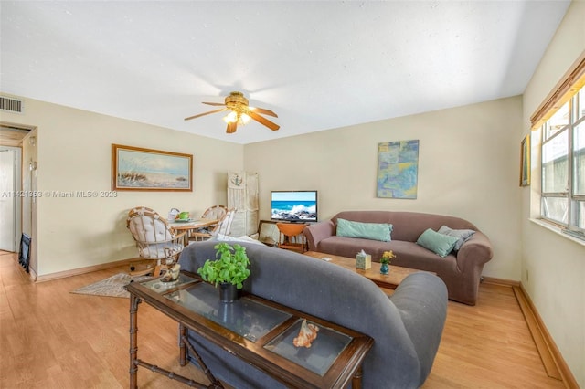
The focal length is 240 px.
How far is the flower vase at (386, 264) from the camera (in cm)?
236.4
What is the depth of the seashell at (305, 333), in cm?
87.9
